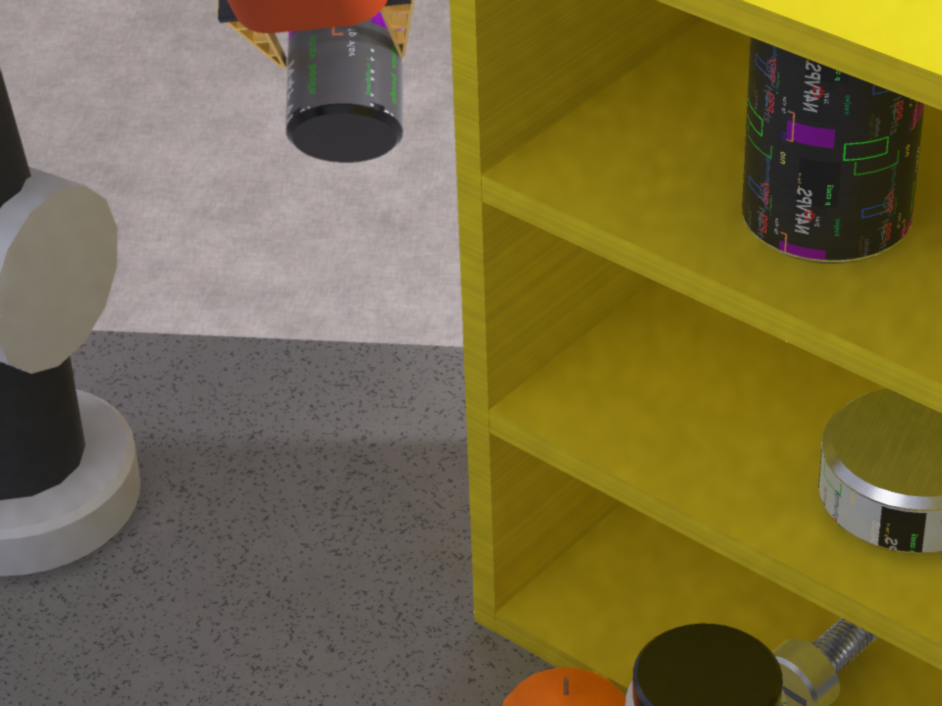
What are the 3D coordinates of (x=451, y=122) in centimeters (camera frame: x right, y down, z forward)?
(-2.2, -26.9, 278.2)

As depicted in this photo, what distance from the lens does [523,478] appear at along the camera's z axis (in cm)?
122.4

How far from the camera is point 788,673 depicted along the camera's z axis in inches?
46.21

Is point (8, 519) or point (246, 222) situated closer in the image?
point (8, 519)

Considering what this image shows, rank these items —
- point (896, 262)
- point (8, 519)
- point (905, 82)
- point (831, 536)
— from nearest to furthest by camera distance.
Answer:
point (905, 82), point (896, 262), point (831, 536), point (8, 519)

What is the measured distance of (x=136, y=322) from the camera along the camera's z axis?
98.49 inches

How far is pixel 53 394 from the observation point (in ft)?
4.217

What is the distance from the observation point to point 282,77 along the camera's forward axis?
2.869 metres

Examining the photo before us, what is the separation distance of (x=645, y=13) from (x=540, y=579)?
318mm

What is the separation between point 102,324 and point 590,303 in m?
1.368

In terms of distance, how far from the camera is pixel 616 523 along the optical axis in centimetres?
130.9

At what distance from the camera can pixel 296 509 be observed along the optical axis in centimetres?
134.7

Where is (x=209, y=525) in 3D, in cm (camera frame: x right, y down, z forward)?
(-14.6, 9.6, 133.9)

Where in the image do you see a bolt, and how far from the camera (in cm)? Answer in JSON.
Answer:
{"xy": [819, 663], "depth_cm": 117.4}

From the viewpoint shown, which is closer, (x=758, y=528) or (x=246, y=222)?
(x=758, y=528)

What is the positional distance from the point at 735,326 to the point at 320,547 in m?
0.271

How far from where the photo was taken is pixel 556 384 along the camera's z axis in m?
1.185

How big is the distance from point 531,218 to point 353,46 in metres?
0.449
